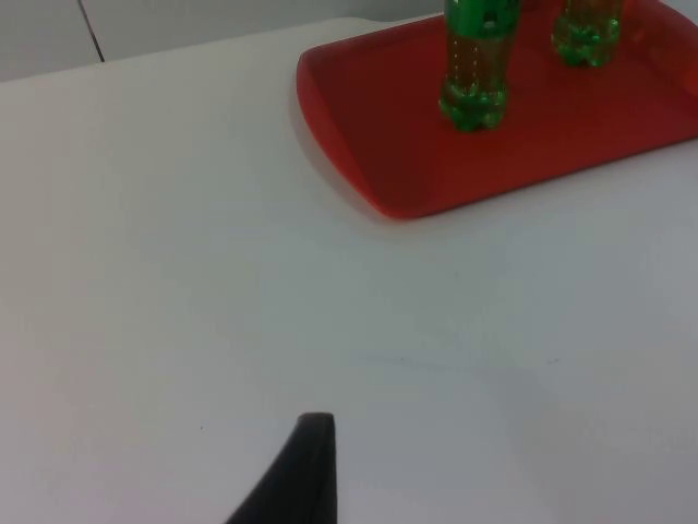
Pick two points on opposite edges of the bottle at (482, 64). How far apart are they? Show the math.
Physical size ~ 5.0 cm
Edges: (447, 62), (507, 66)
Size in the image = sqrt((507 - 447)**2 + (66 - 62)**2) = 60 px
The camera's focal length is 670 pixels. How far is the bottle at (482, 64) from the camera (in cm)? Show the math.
Depth = focal length * physical size / size in the image = 670 * 5.0 / 60 = 55.8 cm
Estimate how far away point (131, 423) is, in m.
0.439
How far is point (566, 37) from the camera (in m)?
0.648
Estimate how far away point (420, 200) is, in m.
0.550
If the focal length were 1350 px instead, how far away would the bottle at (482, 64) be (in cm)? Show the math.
Depth = focal length * physical size / size in the image = 1350 * 5.0 / 60 = 112.5 cm
